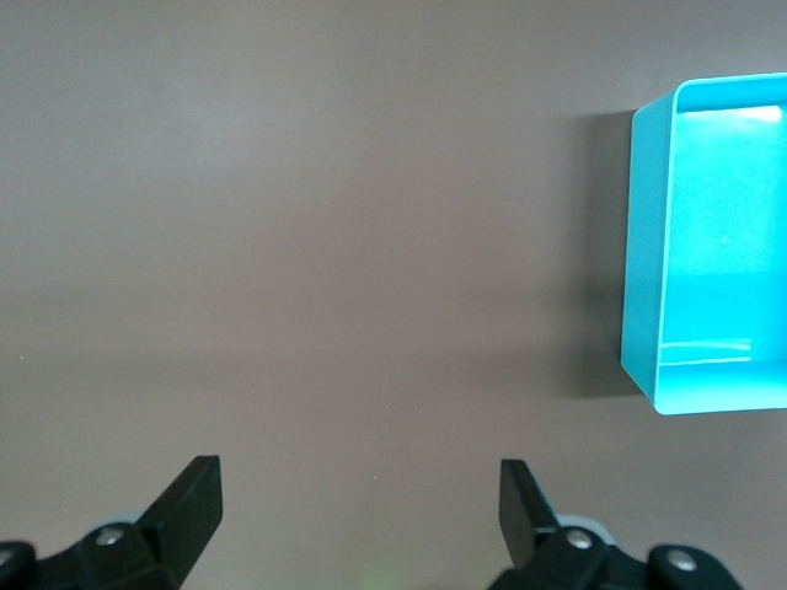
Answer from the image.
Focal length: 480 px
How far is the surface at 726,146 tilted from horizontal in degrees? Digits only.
1

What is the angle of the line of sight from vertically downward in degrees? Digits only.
13

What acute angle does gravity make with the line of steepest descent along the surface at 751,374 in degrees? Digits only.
1

